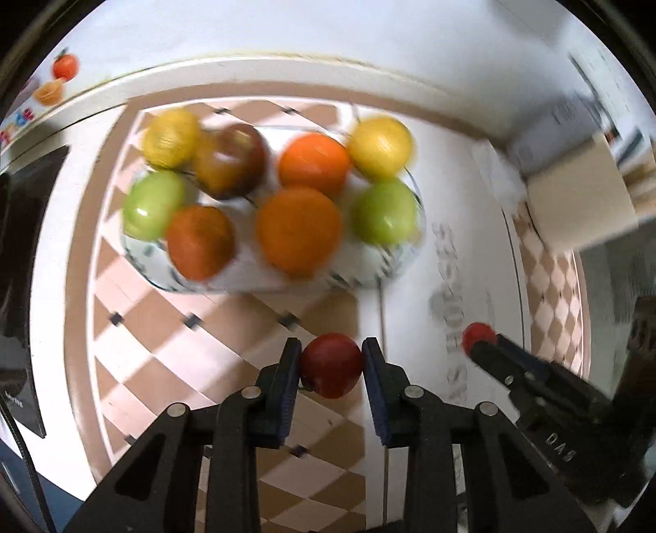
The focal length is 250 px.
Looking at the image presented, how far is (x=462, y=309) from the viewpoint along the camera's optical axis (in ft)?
0.82

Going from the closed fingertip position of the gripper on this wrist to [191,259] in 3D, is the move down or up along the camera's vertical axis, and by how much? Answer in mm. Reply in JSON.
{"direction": "up", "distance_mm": 47}

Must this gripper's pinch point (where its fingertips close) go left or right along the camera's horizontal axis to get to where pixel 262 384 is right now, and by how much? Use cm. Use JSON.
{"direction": "left", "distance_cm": 2.5}

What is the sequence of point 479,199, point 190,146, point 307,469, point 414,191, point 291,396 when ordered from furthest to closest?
point 479,199 → point 414,191 → point 307,469 → point 190,146 → point 291,396

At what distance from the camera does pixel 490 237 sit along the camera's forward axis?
0.931 feet

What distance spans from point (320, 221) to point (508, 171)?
37.2cm

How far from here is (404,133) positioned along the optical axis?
179 millimetres

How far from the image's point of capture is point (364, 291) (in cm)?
22.6

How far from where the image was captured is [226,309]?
195 millimetres

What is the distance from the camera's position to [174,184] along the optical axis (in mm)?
153

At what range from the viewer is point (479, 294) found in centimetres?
26.1

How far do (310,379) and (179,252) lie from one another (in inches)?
4.50

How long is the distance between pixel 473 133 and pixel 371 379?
438 mm

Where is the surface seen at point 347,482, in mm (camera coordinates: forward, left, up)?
(185, -16, -199)

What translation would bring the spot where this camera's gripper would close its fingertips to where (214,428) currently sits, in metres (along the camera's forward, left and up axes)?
(-0.067, 0.037, -0.013)

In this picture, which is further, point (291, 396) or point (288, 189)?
point (288, 189)

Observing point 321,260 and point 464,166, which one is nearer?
point 321,260

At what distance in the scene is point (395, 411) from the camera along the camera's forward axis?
72mm

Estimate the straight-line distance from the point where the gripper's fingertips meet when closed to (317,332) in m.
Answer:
0.08

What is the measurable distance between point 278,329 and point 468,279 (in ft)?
0.70

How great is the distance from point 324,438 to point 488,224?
1.062ft

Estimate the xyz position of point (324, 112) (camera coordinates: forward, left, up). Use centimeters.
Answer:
(26.0, 0.6, 20.4)

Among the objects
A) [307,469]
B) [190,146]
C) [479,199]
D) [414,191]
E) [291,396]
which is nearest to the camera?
[291,396]

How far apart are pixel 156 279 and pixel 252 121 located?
0.20 meters

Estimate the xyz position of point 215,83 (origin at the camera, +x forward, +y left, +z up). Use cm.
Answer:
(23.2, 15.1, 25.8)

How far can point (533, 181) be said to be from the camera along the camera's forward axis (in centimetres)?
30.6

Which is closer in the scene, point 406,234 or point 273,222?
point 273,222
